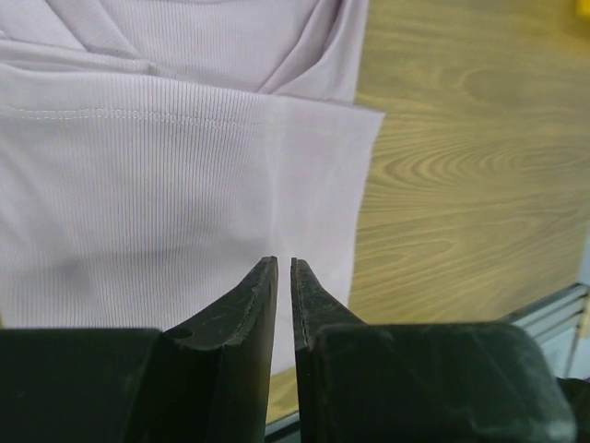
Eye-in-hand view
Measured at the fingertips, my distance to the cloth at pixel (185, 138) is 8.1 cm.
